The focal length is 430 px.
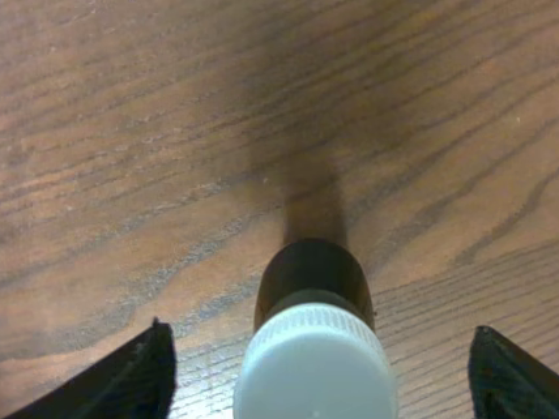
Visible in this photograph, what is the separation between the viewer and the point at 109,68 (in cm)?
19.3

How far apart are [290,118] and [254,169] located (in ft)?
0.091

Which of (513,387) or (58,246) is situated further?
(58,246)

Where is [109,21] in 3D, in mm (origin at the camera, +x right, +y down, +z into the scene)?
(-75, -83, 194)

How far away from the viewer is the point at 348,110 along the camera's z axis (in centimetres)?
18.5

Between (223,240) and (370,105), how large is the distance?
88mm

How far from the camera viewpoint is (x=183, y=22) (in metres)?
0.191

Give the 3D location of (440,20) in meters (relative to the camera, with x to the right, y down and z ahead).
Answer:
(0.073, -0.085, 0.183)

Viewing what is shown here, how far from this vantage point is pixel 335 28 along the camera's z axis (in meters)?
0.186

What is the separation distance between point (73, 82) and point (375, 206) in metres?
0.143

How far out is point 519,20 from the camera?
0.180 metres

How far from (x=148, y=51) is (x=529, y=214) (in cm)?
18.4

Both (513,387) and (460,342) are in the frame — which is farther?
(460,342)

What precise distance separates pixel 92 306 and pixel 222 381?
65 mm

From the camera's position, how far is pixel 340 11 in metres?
0.186

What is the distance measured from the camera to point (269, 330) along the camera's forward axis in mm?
79

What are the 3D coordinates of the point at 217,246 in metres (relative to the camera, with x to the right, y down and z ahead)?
(-0.026, 0.016, 0.188)

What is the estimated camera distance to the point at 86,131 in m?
0.193

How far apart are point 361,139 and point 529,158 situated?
76mm

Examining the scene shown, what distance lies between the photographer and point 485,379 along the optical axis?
0.079 meters
